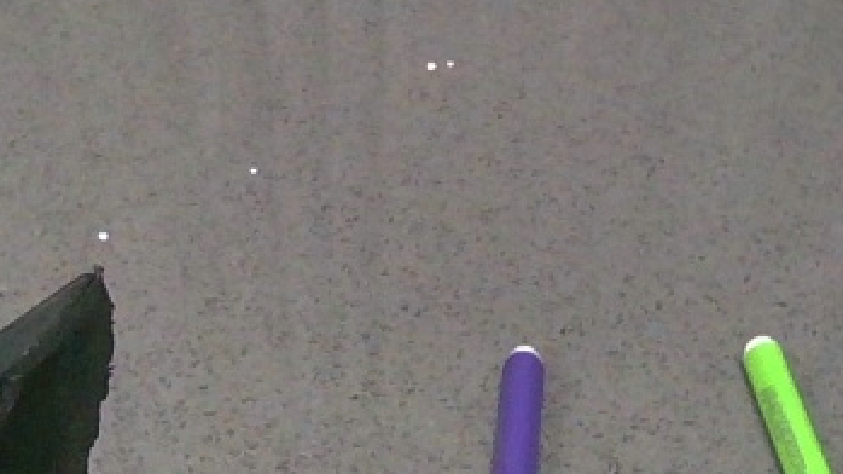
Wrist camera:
Prompt: Must the jaws be moved left so they line up with the purple pen?
Response: No.

Prompt: How far forward, along the gripper's axis, is the purple pen from the tips of the jaws?
Response: Close to 0.18 meters.

